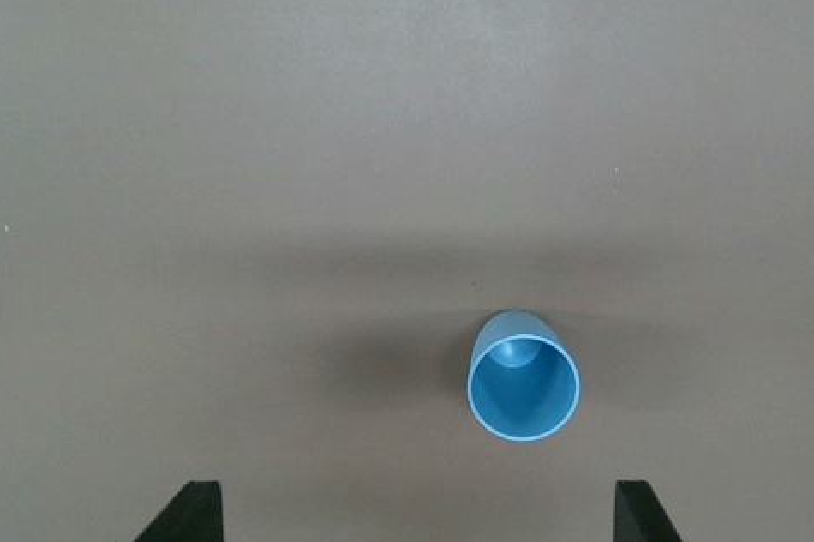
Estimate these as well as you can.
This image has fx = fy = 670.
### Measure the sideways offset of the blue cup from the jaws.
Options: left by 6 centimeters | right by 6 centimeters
right by 6 centimeters

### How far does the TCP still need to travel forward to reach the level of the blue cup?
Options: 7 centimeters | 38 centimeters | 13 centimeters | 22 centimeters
38 centimeters

